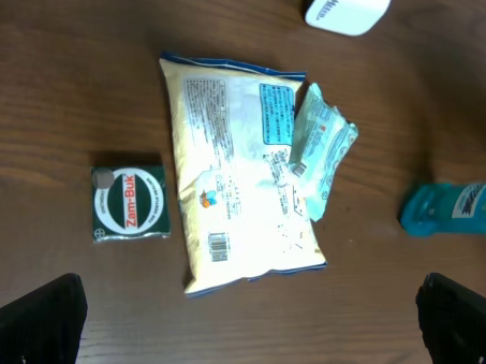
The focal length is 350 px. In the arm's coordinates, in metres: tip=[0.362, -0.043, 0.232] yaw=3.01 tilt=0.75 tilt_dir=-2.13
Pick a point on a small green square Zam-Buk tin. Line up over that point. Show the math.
Small green square Zam-Buk tin: at (130, 187)
Going straight down, the gripper lands at: (150, 259)
Gap right in the picture ≈ -0.024 m
Gap up in the picture ≈ 0.060 m
Picture right, in the arm's axes = (cos(yaw), sin(yaw)) = (cos(3.01), sin(3.01)) = (-0.991, 0.131)
Picture up, in the arm's axes = (-sin(yaw), cos(yaw)) = (-0.131, -0.991)
Move = gap right · picture right + gap up · picture up = -0.024 · (-0.991, 0.131) + 0.060 · (-0.131, -0.991) = (0.016, -0.063) m
Target = tip + move = (0.362, -0.043) + (0.016, -0.063) = (0.378, -0.106) m
Length of the move = √(0.016² + (-0.063)²) = 0.065 m
Lined up to begin with (within 0.02 m)? 0.065 ≥ 0.02, so no
